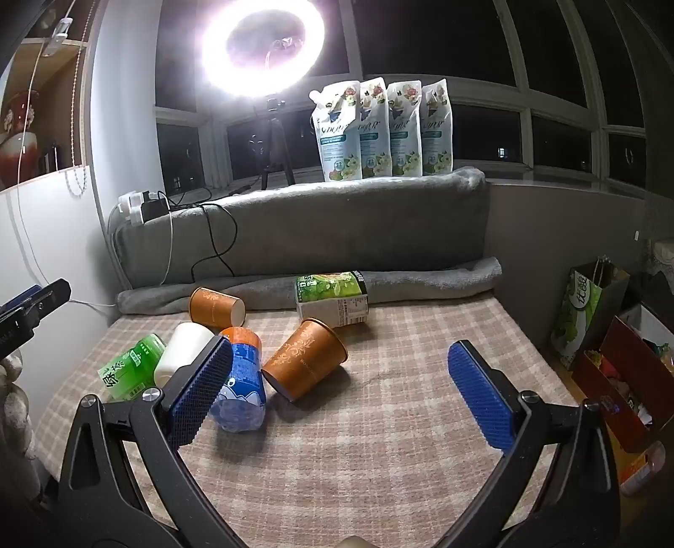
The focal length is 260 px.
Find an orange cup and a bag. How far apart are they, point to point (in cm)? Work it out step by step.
Orange cup: at (314, 350), depth ≈ 27.4 cm
Bag: at (403, 94), depth ≈ 46.2 cm
Difference in the image plane ≈ 49.5 cm
Depth difference = 46.2 - 27.4 = 18.8 cm
Total distance = sqrt(difference in the image plane^2 + depth difference^2) = sqrt(49.5^2 + 18.8^2) = 52.9 cm
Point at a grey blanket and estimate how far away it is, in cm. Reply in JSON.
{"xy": [260, 294], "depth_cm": 45.1}
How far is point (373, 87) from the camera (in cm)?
45.0
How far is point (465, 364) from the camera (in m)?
0.091
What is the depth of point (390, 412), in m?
0.241
